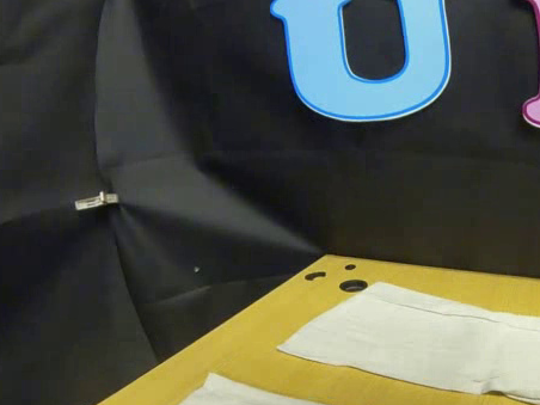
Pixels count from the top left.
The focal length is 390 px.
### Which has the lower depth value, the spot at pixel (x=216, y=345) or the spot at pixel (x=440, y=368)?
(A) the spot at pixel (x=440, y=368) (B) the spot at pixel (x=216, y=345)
A

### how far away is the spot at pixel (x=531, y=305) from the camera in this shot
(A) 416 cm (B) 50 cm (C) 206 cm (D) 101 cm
B

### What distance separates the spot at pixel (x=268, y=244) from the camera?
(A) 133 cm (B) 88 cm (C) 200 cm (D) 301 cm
B

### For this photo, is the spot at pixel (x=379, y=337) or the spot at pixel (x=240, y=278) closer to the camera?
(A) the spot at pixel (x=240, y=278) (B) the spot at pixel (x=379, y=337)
B

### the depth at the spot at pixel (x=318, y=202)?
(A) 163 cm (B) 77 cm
B

